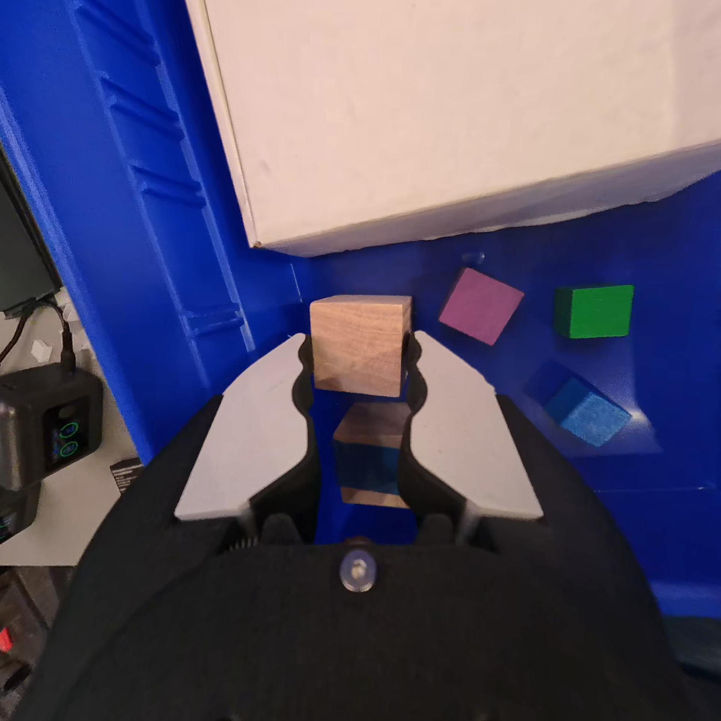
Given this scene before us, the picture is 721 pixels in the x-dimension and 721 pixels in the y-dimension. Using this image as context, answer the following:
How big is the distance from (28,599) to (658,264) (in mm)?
3094

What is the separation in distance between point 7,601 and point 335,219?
7.731 feet

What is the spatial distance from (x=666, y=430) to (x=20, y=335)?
0.438 meters

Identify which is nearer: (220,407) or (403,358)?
(220,407)

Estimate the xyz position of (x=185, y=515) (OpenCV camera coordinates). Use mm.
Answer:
(-35, 31, 61)

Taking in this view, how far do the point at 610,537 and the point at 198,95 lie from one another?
7.32 inches

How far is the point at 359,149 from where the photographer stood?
0.308 ft

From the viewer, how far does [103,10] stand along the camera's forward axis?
9.0 centimetres

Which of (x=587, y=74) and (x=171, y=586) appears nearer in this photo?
(x=171, y=586)

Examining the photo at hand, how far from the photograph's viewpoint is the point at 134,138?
0.094m

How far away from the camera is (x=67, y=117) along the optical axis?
79mm

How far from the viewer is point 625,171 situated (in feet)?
0.279

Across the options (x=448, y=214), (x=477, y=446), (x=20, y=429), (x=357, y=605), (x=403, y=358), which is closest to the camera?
(x=357, y=605)

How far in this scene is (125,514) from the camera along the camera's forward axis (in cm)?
6.1

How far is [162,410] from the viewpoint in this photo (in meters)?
0.092

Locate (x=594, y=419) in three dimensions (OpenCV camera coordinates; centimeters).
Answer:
(10.0, 2.5, 13.0)

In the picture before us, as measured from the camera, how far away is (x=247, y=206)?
0.106 m
